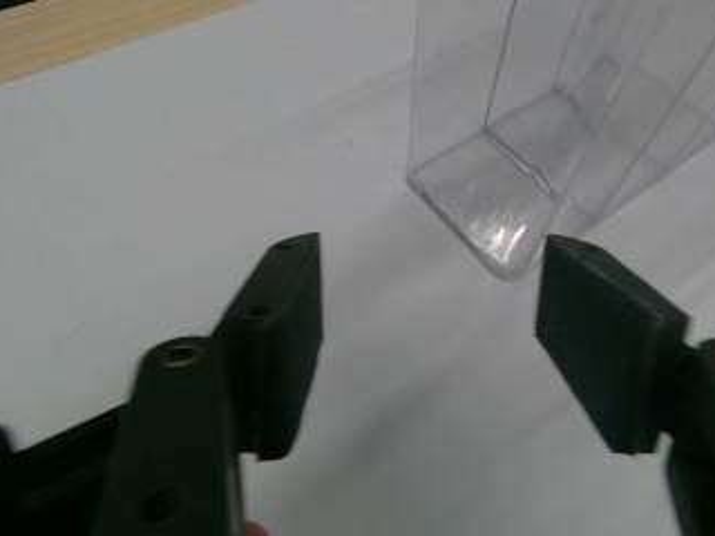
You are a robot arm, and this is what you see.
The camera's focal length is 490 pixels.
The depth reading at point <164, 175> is 0.19 m.
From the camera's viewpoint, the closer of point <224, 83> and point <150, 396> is point <150, 396>.
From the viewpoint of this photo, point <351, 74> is 0.22 m away.
